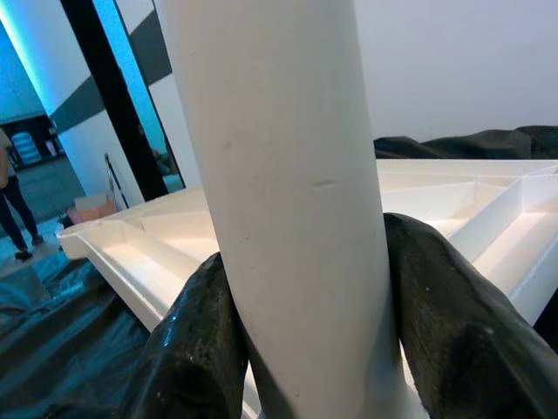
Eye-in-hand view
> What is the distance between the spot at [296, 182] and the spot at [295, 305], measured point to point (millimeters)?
24 mm.
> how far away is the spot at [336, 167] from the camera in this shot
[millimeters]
64 mm.
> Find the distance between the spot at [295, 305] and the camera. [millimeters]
67 mm.
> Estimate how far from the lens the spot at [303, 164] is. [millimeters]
63 mm.
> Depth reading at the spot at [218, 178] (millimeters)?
67 mm.
